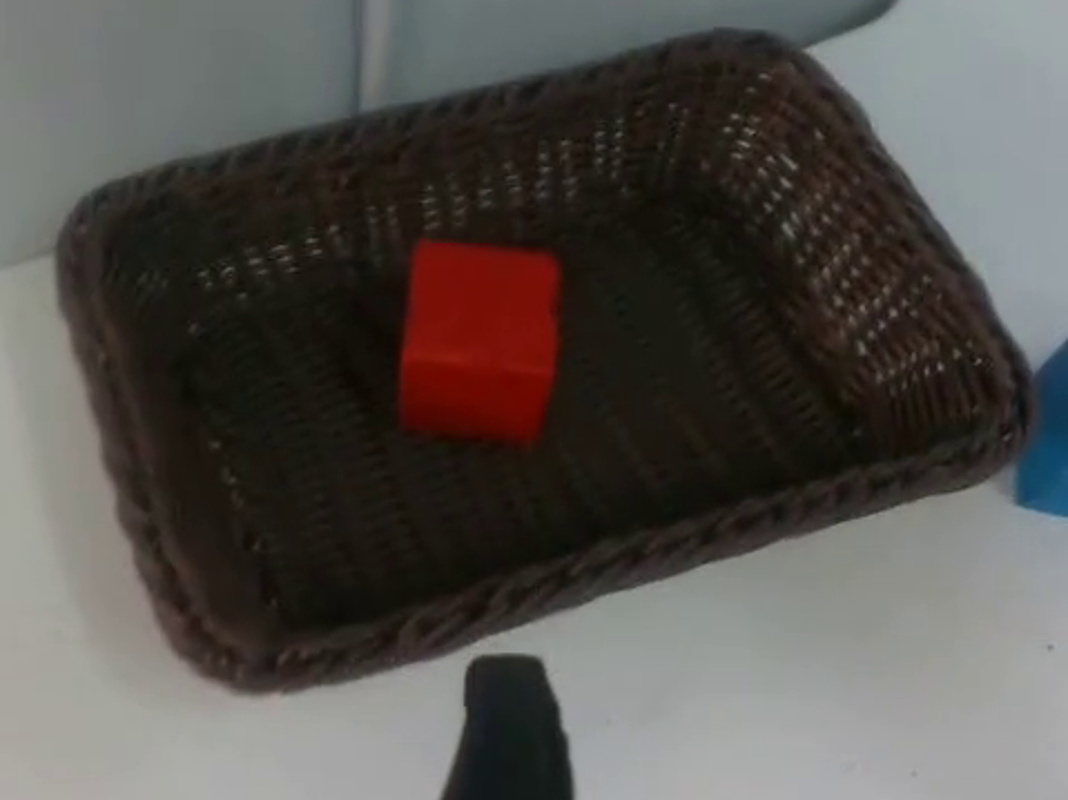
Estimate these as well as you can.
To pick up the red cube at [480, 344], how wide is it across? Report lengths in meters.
0.051 m

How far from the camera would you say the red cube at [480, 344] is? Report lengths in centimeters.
44.5 cm

